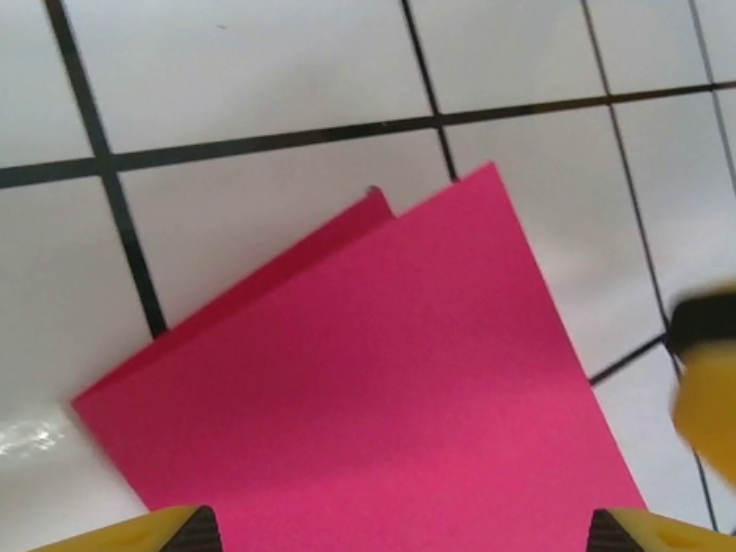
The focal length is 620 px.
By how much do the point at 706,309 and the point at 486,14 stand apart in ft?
0.402

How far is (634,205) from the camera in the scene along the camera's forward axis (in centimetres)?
25.3

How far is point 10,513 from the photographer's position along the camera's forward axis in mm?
114

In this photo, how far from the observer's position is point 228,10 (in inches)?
6.17

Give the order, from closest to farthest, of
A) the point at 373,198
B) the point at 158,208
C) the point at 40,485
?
the point at 40,485
the point at 158,208
the point at 373,198

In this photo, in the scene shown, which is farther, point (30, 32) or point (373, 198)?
point (373, 198)

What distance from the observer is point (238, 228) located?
0.491 feet

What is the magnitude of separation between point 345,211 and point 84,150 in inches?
2.53

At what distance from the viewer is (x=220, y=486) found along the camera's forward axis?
0.134m

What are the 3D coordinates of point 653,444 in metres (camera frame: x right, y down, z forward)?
(0.114, 0.067, 0.239)

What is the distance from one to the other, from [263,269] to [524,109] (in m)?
0.120

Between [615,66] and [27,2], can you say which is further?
[615,66]

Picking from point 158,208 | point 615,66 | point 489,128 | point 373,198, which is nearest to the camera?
point 158,208

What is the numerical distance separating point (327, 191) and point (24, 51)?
73 millimetres

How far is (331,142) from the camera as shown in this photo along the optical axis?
0.169m

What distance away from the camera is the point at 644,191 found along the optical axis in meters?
0.259

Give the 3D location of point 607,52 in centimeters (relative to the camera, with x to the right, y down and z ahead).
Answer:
(9.9, -9.2, 25.7)

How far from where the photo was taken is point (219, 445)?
0.133 metres

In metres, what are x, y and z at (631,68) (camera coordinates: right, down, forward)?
(0.114, -0.089, 0.267)

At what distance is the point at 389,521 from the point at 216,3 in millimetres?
134

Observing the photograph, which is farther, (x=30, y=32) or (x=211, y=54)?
(x=211, y=54)

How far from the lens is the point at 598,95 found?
0.816 feet

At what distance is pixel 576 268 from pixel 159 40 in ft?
0.508
